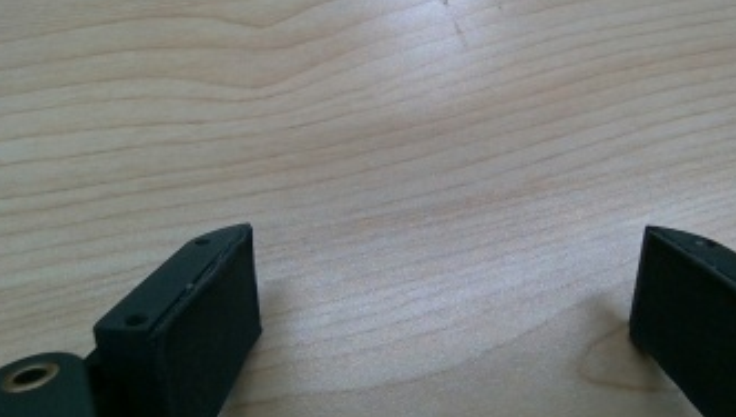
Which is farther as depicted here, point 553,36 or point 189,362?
point 553,36

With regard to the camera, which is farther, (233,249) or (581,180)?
(581,180)

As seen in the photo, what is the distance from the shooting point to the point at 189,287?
0.233ft

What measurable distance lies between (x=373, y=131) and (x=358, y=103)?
0.011 m

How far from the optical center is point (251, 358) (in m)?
0.100

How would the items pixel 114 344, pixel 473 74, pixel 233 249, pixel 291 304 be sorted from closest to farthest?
pixel 114 344, pixel 233 249, pixel 291 304, pixel 473 74

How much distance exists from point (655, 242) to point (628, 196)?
0.038 metres

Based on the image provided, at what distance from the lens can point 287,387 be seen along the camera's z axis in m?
0.097

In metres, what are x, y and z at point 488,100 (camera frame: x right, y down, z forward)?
(0.033, -0.029, 0.131)

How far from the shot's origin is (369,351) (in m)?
0.099

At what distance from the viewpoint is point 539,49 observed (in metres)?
0.139

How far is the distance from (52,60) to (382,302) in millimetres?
121

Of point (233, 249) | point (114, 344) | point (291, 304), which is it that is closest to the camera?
point (114, 344)

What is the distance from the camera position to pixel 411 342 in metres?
0.099

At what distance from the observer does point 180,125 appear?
0.132m

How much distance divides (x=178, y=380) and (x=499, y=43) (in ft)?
0.404

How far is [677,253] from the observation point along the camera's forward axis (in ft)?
0.243

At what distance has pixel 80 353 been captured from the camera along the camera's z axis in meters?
0.103

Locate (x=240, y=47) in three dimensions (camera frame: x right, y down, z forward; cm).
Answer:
(-3.7, -4.7, 14.6)

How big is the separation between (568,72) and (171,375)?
0.408 ft

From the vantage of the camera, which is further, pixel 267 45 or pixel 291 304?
pixel 267 45

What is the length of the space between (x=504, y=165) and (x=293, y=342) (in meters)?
0.066

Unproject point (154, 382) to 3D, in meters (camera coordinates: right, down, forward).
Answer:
(-0.027, 0.022, 0.063)
